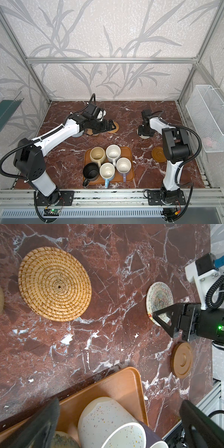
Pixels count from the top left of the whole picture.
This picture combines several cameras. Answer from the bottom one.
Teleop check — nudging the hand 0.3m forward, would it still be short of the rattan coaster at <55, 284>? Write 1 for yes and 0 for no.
0
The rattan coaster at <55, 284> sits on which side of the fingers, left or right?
Left for the rattan coaster at <55, 284>.
